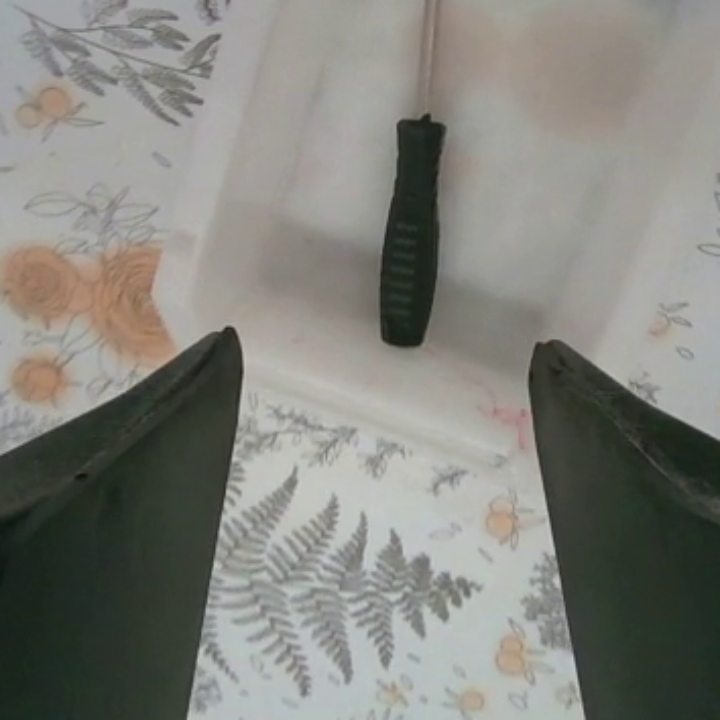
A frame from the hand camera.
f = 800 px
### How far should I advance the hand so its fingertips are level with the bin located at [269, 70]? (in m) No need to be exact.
0.14 meters in the pointing direction.

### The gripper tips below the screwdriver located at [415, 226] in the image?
Yes.

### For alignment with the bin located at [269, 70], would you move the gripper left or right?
I'm going with left.

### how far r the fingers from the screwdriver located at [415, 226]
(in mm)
About 111 millimeters straight-line.

